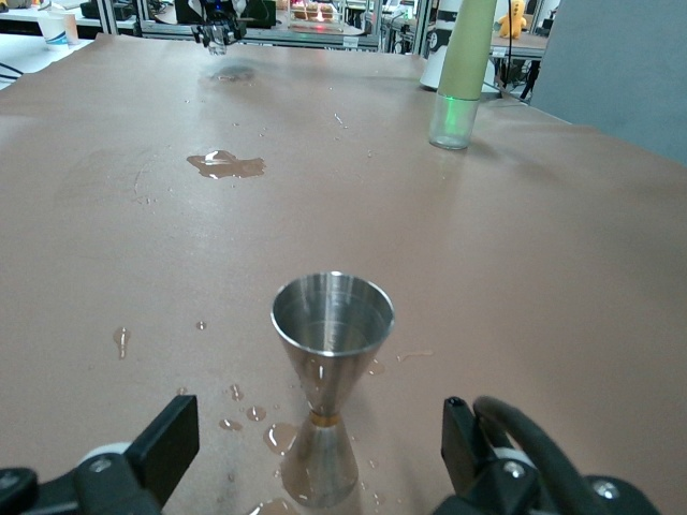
Up or down from the gripper's aim in the wrist cam: how far to the goblet located at <333, 319>? Use a full sentence. Answer: In the wrist camera image, the vertical offset of the goblet located at <333, 319> from the gripper's pointing line is 1.4 inches up.
Distance the end effector must still advance to come level with the goblet located at <333, 319>? Use a full sentence. Answer: Measured along the approach axis, the fingertips are short of the goblet located at <333, 319> by 0.8 inches.
